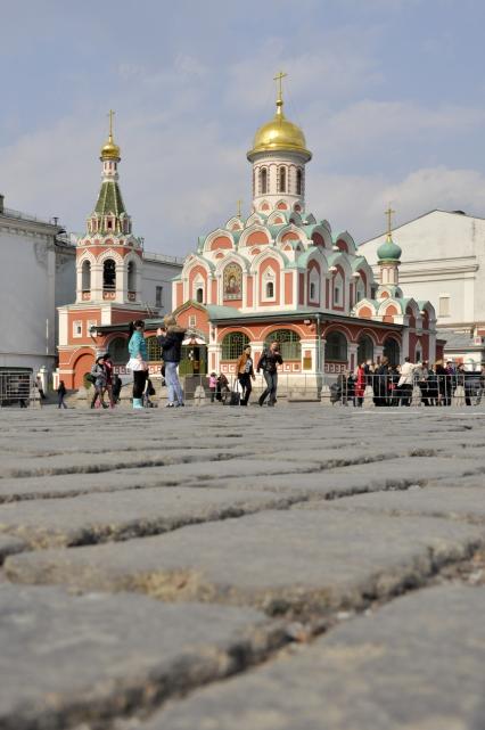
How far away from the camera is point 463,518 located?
2674 mm

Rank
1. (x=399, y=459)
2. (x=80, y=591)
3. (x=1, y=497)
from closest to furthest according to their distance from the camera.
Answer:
(x=80, y=591)
(x=1, y=497)
(x=399, y=459)

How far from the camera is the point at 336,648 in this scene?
4.33ft

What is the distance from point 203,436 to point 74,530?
4804 millimetres

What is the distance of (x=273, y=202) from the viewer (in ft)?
162

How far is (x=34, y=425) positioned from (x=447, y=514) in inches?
270

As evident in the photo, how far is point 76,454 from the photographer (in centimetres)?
495

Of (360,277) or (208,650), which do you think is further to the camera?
(360,277)

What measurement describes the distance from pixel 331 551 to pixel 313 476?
1.85 m

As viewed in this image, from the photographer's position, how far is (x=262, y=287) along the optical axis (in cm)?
4416

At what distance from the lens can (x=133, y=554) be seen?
200 cm

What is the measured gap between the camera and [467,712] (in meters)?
1.06

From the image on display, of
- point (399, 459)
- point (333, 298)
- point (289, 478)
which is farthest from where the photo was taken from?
point (333, 298)

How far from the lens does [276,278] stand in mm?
43719

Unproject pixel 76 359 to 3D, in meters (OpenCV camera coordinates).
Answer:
(-9.03, -0.31, 49.00)

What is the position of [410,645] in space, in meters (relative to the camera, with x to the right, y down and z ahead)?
(0.25, 0.41, 1.32)

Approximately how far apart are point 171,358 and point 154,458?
10.3m

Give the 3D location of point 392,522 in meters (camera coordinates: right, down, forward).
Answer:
(0.42, 0.44, 2.51)

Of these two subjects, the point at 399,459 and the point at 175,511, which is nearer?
the point at 175,511

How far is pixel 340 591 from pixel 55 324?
52.4 metres

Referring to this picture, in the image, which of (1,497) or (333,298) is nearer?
(1,497)

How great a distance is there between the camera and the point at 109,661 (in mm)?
1222

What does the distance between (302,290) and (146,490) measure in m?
40.7
